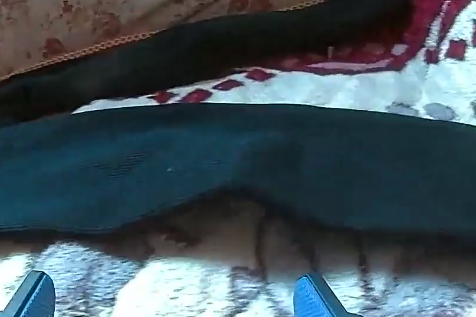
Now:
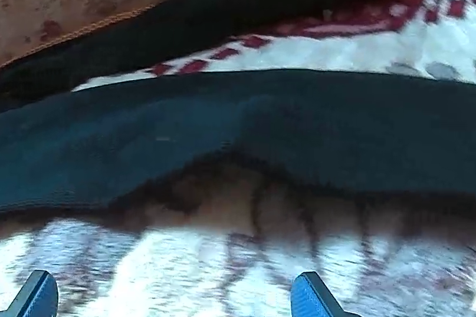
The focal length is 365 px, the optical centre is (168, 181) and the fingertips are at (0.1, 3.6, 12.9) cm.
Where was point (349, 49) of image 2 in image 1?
[350, 86]
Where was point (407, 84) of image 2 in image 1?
[407, 123]
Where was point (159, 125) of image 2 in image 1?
[163, 154]
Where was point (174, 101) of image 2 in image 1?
[179, 130]
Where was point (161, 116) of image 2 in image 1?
[165, 145]
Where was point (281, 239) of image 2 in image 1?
[283, 273]
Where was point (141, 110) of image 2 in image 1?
[145, 137]
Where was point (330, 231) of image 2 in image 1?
[331, 267]
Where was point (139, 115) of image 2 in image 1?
[143, 142]
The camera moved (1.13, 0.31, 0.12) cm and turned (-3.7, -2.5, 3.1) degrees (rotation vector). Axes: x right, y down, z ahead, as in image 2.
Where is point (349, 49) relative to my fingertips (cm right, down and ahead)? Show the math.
In image 1: (350, 86)
Lens distortion: too large to triangulate
Depth ≈ 23.3 cm
Right of the camera ≈ 13.4 cm
Down from the camera ≈ -9.9 cm
Offset = (right, down, depth) − fingertips = (13.4, -9.9, 23.3) − (0.1, 3.6, 12.9) = (13.3, -13.5, 10.4) cm
Between the fingers? no
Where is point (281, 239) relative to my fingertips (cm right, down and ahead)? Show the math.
In image 1: (283, 273)
Lens distortion: too large to triangulate
Depth ≈ 15.7 cm
Right of the camera ≈ 5.0 cm
Down from the camera ≈ 2.6 cm
Offset = (right, down, depth) − fingertips = (5.0, 2.6, 15.7) − (0.1, 3.6, 12.9) = (4.9, -1.0, 2.8) cm
Between the fingers? no
